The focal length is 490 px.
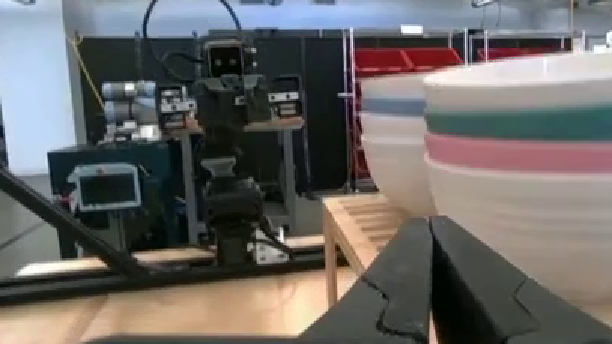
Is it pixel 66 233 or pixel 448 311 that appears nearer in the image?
pixel 448 311

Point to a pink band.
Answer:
(570, 155)

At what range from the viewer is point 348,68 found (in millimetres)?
4644

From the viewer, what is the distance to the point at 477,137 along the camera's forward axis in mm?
212

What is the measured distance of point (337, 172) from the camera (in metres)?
4.754

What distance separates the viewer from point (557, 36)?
5.054 meters

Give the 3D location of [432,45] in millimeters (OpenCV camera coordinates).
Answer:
(1267, -1261, 4732)

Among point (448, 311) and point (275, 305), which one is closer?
point (448, 311)

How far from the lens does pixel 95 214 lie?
2751 mm

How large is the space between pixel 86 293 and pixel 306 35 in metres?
4.245

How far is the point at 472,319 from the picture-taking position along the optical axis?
0.225 feet

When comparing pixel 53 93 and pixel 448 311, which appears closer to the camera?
pixel 448 311

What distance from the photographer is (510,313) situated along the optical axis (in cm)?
6.1

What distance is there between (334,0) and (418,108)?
5.342 meters

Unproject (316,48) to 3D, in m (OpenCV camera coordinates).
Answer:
(0.116, -1.181, 4.689)

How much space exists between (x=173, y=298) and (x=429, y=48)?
169.78 inches

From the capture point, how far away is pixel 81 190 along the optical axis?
2667mm

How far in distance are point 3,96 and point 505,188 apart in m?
6.386
